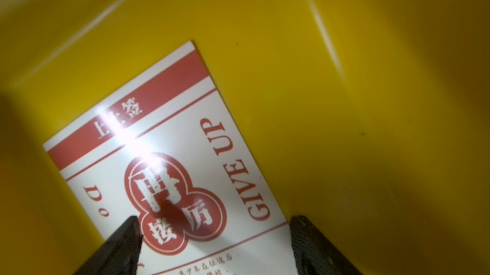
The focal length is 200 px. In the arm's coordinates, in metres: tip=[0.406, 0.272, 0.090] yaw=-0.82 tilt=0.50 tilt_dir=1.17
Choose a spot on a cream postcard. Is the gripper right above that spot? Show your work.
Cream postcard: pixel (167, 178)
Spot straight below the gripper: (224, 220)
Error right in the picture ≈ -0.028 m
Error up in the picture ≈ 0.019 m
Picture right, in the arm's axes = (cos(yaw), sin(yaw)) = (cos(-0.82), sin(-0.82)) = (0.682, -0.731)
Picture up, in the arm's axes = (-sin(yaw), cos(yaw)) = (0.731, 0.682)
Move = error right × picture right + error up × picture up = -0.028 × (0.682, -0.731) + 0.019 × (0.731, 0.682) = (-0.005, 0.033) m
New position = tip + move = (0.406, 0.272) + (-0.005, 0.033) = (0.401, 0.305) m
Distance to move = √((-0.005)² + 0.033²) = 0.033 m
Lined up (within 0.02 m)? 0.033 ≥ 0.02, so no
